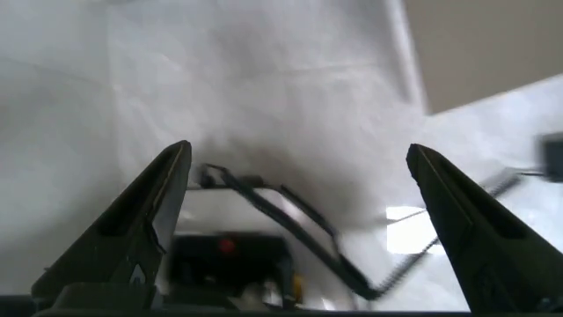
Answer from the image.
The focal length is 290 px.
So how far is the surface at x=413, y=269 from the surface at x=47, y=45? roughly 43.9 in
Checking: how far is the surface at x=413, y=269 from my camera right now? roughly 30.3 in
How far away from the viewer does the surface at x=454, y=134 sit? roughly 28.7 in
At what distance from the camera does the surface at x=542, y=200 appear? roughly 27.2 in
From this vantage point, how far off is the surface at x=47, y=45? roughly 28.4 in
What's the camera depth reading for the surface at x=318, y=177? roughly 31.8 in
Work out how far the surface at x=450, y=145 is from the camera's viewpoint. roughly 28.8 in
